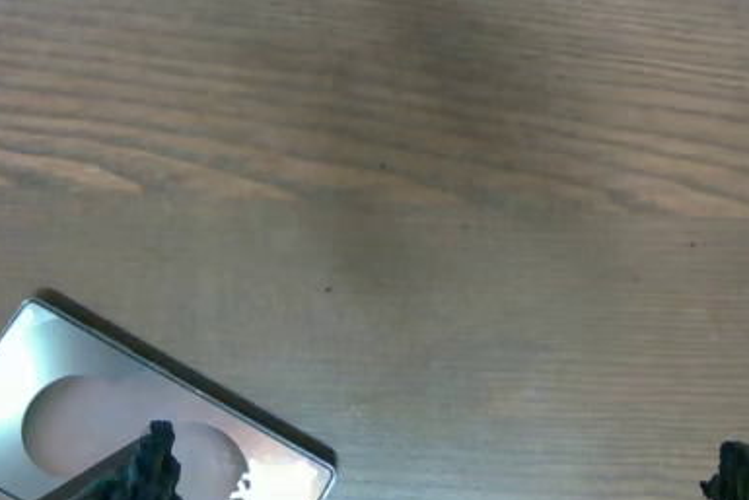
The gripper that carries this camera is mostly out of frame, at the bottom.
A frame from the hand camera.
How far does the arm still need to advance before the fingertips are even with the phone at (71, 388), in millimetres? 154 millimetres forward.
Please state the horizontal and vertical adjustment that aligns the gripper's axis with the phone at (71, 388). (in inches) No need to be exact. The gripper should go 7 inches left and 4 inches down.
